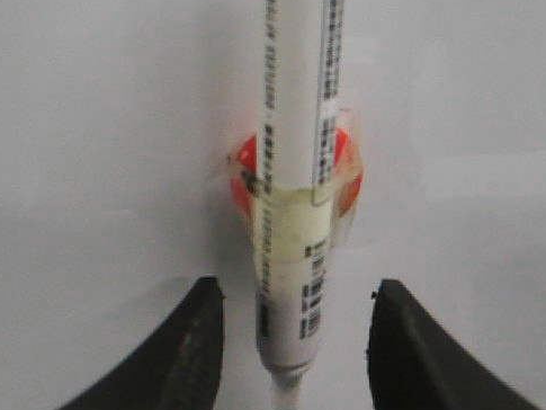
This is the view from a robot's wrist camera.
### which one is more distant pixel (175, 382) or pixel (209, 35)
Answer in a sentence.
Of pixel (175, 382) and pixel (209, 35), the one sitting further away is pixel (209, 35).

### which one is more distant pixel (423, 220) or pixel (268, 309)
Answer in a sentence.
Of pixel (423, 220) and pixel (268, 309), the one sitting further away is pixel (423, 220).

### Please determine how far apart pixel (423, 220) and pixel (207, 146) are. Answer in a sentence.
Between pixel (423, 220) and pixel (207, 146), the distance is 5.8 centimetres.

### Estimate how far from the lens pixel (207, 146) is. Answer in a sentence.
The photo places pixel (207, 146) at a depth of 11.9 centimetres.

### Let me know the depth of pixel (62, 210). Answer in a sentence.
The distance between the lens and pixel (62, 210) is 12.0 centimetres.

